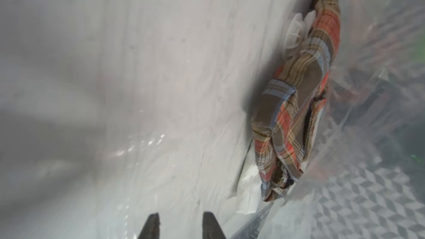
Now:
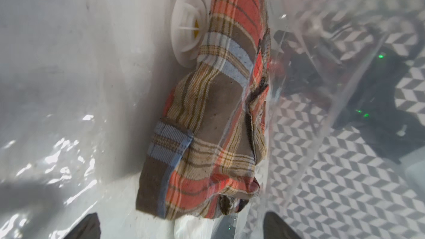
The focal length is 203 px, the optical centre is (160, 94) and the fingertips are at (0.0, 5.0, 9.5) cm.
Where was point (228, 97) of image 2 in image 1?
[315, 78]
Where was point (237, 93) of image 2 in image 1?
[318, 79]
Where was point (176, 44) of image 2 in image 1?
[286, 43]
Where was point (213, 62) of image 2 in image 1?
[313, 52]
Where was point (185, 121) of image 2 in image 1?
[290, 81]
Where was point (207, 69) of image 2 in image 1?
[309, 55]
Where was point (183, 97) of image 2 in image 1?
[290, 69]
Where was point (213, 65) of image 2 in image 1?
[313, 54]
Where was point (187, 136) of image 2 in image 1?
[292, 87]
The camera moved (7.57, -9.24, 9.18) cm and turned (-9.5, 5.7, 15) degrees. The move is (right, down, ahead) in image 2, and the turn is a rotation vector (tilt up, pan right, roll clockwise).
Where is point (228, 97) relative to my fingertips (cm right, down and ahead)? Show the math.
Match in image 1: (315, 78)
Lens distortion: small
With the camera's turn undone = (315, 78) rotated by (9.5, -5.7, -15) degrees = (278, 9)
Disparity in y = 9 - 97 = -88 px
Pixels from centre = 9 - 94 = -85 px
Depth = (focal length × move down - pixels from centre × move ahead) / disparity = (203 × (-9.24) - (-85) × 9.18) / (-88) = (-1875.72 - (-780.3)) / (-88) = -1095.42 / (-88) = 12.4 cm
Right of the camera = (x - centre x) × depth / focal length = (228 - 160) × 12.4 / 203 = 4.2 cm
Down from the camera = (y - centre y) × depth / focal length = (97 - 94) × 12.4 / 203 = 0.2 cm
From the fingertips = (right, down, depth) - fingertips = (4.2, 0.2, 12.4) - (0.0, 5.0, 9.5) = (4.2, -4.8, 2.9) cm
Is that point where the fingertips would close? no
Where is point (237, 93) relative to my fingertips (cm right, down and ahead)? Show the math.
Match in image 1: (318, 79)
Lens distortion: small
With the camera's turn undone = (318, 79) rotated by (9.5, -5.7, -15) degrees = (281, 10)
Disparity in y = 10 - 93 = -83 px
Pixels from centre = 10 - 94 = -84 px
Depth = (focal length × move down - pixels from centre × move ahead) / disparity = (203 × (-9.24) - (-84) × 9.18) / (-83) = (-1875.72 - (-771.12)) / (-83) = -1104.6 / (-83) = 13.3 cm
Right of the camera = (x - centre x) × depth / focal length = (237 - 160) × 13.3 / 203 = 5.0 cm
Down from the camera = (y - centre y) × depth / focal length = (93 - 94) × 13.3 / 203 = -0.1 cm
From the fingertips = (right, down, depth) - fingertips = (5.0, -0.1, 13.3) - (0.0, 5.0, 9.5) = (5.0, -5.1, 3.8) cm
Is that point where the fingertips would close? no
